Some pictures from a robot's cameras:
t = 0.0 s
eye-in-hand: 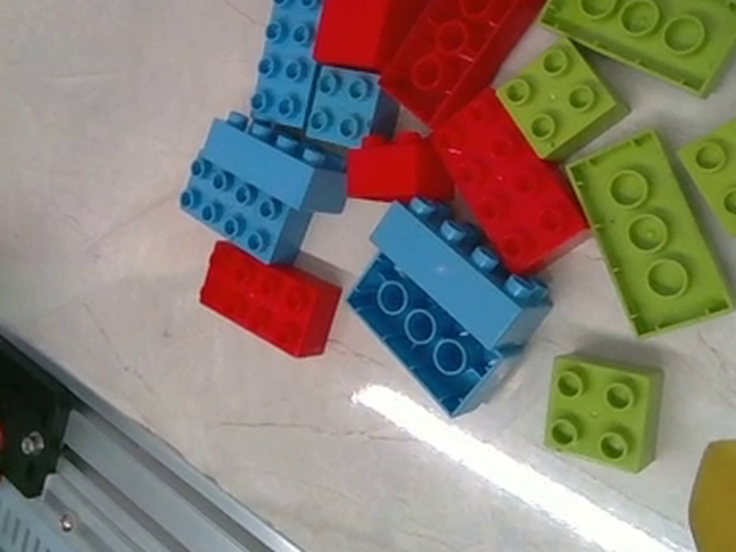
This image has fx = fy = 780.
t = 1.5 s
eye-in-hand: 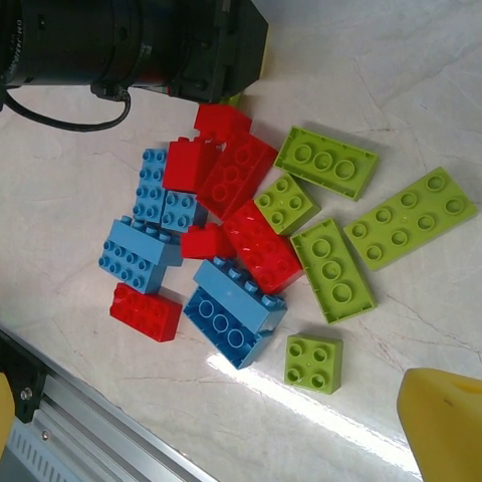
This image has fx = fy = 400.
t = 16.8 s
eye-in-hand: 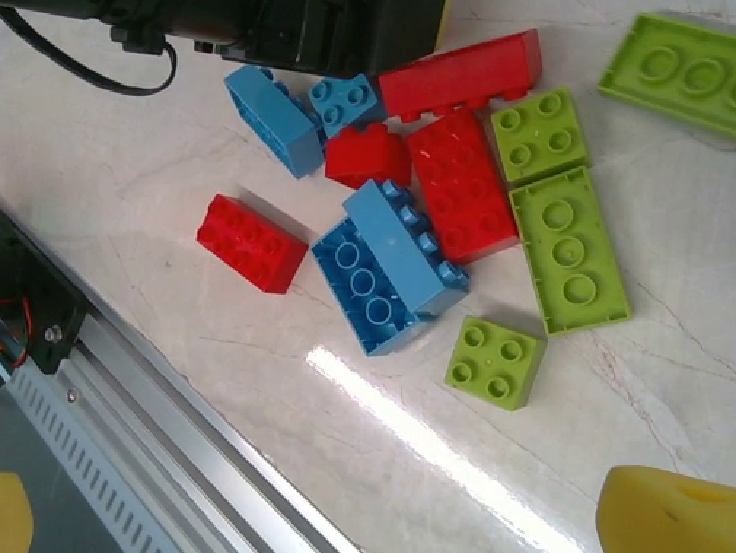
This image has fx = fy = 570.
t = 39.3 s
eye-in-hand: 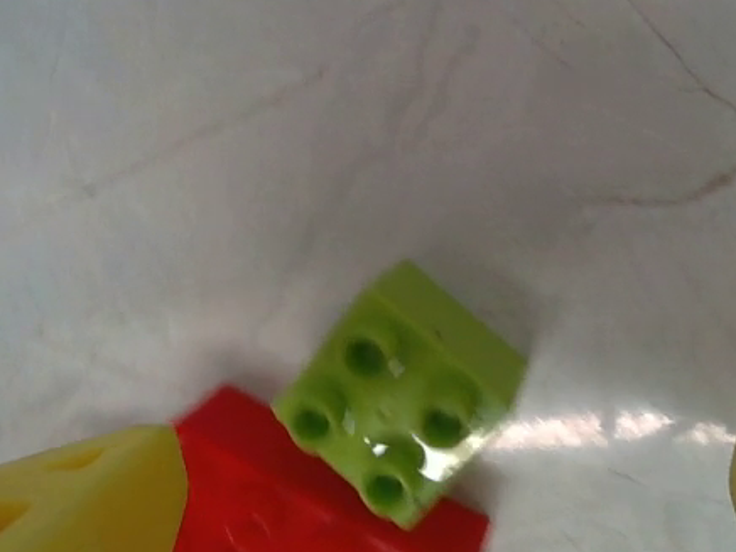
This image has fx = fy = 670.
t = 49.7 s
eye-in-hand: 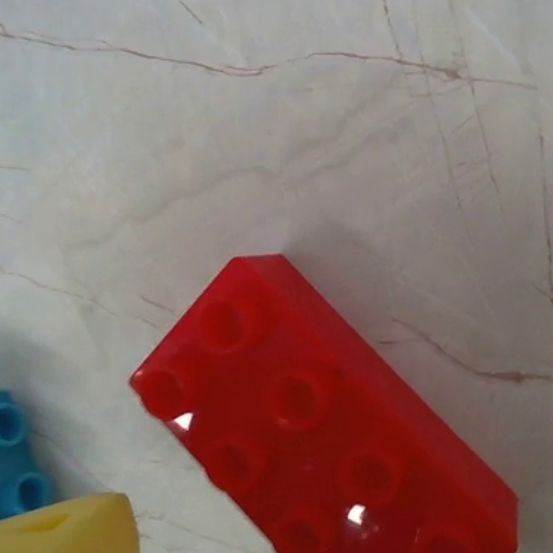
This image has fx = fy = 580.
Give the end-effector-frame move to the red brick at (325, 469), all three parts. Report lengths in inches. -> Left 0.2 in; up 0.4 in; forward 0.0 in.
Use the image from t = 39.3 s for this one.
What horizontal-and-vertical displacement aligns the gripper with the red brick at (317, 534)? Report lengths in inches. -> Left 1.0 in; down 1.3 in.
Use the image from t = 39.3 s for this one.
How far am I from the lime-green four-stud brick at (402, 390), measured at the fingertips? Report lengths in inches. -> 0.8 in.
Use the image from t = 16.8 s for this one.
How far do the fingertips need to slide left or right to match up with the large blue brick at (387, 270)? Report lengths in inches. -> Right 1.4 in.
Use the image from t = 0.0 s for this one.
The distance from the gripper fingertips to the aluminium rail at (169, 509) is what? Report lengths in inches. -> 13.3 in.
